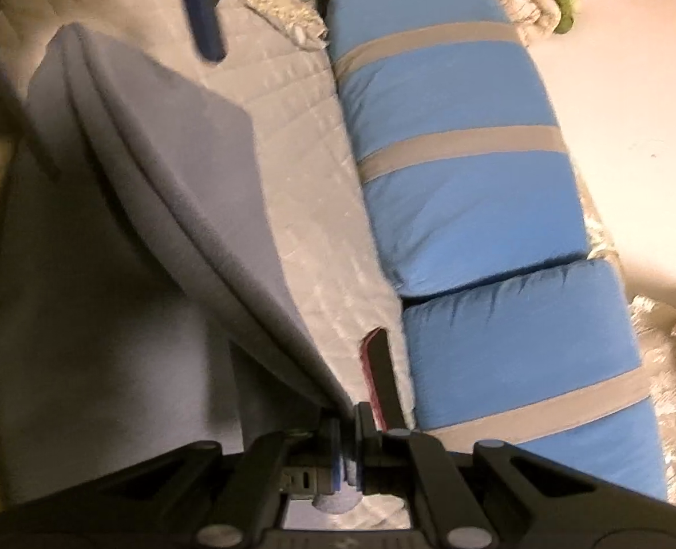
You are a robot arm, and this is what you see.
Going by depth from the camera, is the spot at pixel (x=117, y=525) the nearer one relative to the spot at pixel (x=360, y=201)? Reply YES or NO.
YES

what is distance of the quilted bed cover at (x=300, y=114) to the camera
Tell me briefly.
It's about 51.2 cm away.

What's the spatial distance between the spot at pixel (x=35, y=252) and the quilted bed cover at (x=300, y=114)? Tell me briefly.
Roughly 41.6 cm.

